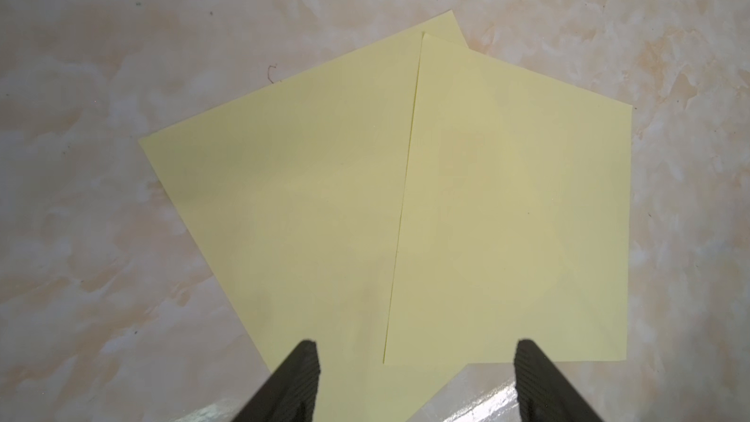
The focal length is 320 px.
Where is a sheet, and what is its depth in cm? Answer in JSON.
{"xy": [512, 264], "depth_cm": 22.1}
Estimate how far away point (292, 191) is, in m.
0.176
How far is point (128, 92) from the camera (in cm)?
15.5
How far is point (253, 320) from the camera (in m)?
0.165
